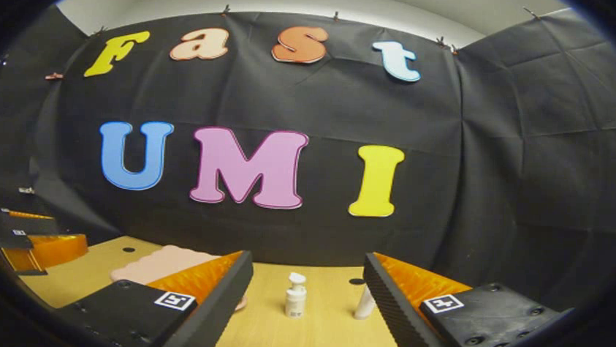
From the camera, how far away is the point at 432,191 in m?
0.73

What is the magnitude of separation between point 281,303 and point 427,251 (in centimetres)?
63.6

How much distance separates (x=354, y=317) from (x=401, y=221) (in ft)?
1.38

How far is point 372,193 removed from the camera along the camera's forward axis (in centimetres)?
70.0

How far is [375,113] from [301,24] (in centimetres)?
46.3

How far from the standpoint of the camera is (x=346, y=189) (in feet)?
2.26

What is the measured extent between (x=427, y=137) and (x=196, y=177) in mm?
801

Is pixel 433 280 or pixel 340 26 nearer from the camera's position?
pixel 433 280

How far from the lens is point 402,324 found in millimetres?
64

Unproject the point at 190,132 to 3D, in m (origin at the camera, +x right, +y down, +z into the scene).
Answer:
(-0.375, -0.149, 0.622)

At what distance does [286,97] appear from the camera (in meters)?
0.64

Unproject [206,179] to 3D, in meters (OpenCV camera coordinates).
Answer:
(-0.313, 0.020, 0.631)

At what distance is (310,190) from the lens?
26.62 inches

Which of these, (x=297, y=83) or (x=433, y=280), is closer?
(x=433, y=280)

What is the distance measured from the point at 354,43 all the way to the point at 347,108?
0.30 m

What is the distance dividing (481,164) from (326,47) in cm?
77.4

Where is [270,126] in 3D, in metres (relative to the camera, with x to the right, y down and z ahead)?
(-0.110, -0.159, 0.640)

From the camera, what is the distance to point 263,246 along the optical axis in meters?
0.69

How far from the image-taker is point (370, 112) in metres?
0.67

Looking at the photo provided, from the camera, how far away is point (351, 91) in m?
0.66

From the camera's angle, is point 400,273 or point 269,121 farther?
point 269,121
